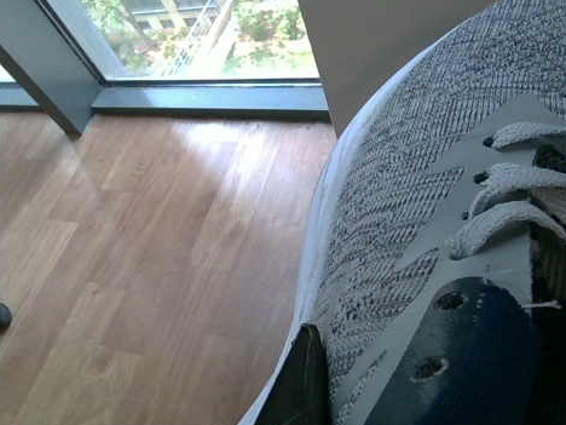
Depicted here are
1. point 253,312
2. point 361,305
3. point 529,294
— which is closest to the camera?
point 529,294

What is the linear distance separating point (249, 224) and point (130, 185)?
14.33 inches

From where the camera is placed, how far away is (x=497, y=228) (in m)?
0.078

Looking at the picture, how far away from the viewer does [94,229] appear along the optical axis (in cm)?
112.4

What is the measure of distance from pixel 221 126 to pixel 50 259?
51.4 cm

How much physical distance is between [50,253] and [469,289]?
1.199 m

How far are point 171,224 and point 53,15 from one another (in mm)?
691

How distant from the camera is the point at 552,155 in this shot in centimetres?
9.6

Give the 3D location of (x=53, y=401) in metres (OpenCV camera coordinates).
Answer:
(-0.431, 0.355, 0.883)

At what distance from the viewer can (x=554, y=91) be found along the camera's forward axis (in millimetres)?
115

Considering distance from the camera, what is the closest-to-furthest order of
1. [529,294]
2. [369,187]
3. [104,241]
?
[529,294]
[369,187]
[104,241]

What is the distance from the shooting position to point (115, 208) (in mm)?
1146

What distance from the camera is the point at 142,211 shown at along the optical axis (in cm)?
111.4

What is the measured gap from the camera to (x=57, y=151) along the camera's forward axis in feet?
4.452

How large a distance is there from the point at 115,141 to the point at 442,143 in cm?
130.1

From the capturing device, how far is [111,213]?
113.9 cm

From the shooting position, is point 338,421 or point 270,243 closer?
point 338,421

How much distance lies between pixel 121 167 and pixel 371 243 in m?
1.213

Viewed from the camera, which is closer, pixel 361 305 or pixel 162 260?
pixel 361 305

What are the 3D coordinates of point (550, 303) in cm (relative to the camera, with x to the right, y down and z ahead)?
(3.9, 1.3, 7.1)

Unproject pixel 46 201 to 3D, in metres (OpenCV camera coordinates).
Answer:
(-0.609, -0.028, 1.238)

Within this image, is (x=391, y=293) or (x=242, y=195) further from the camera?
(x=242, y=195)

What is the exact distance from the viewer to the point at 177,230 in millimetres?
1046
